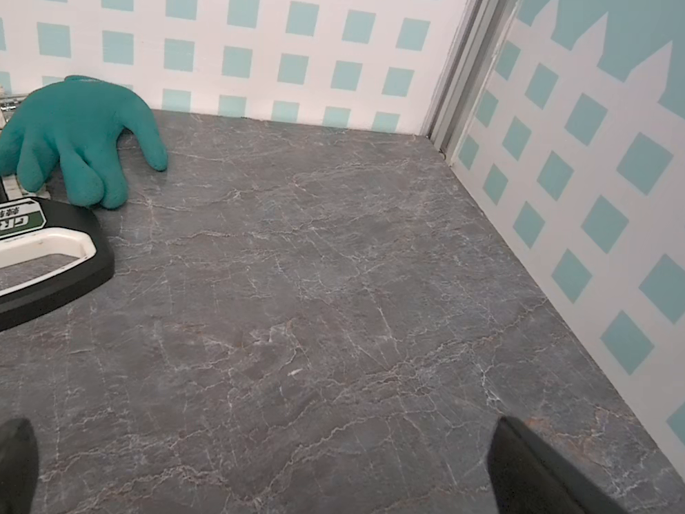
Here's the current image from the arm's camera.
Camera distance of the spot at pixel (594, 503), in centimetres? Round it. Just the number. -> 8
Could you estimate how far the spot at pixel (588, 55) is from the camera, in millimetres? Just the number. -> 388
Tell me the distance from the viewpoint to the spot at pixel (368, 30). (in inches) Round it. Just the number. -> 18
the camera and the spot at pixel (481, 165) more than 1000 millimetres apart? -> no
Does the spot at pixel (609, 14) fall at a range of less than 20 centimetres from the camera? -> no
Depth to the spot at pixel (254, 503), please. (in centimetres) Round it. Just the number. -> 21
